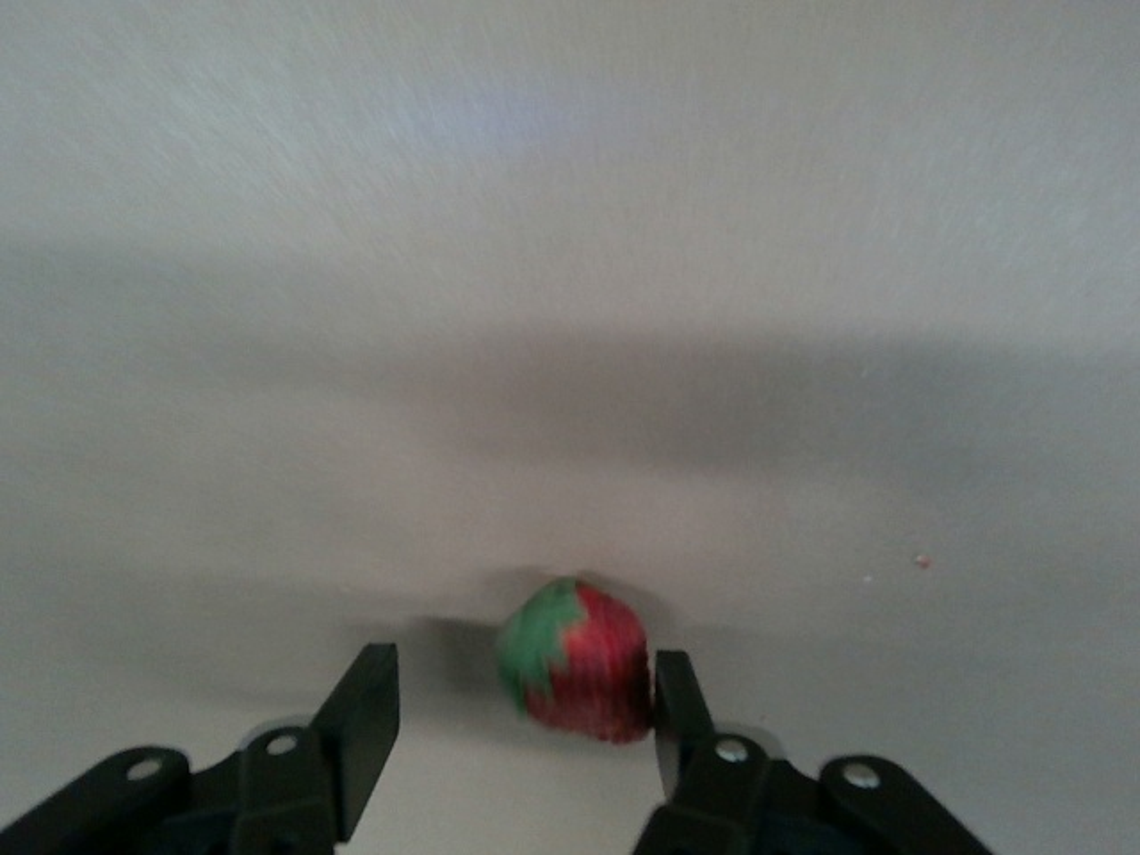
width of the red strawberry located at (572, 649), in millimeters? 32mm.
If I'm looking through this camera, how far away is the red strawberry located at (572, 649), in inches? 5.6in.
